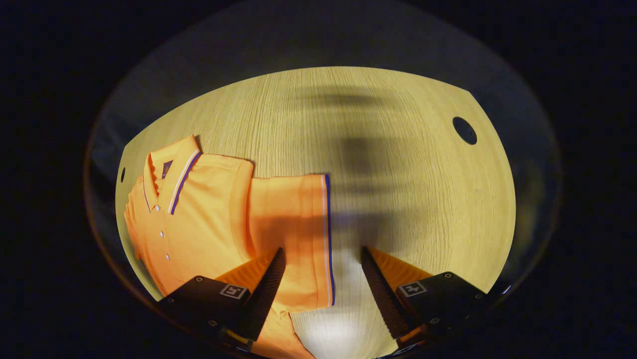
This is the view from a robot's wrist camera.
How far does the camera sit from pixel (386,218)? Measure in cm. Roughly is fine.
14 centimetres.
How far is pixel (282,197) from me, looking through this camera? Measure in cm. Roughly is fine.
15 centimetres.
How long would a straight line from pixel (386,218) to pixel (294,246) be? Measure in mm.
93 millimetres.
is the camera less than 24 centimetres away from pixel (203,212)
Yes.
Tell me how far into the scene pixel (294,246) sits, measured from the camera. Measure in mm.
138 millimetres.
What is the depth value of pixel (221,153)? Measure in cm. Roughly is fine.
16 centimetres.
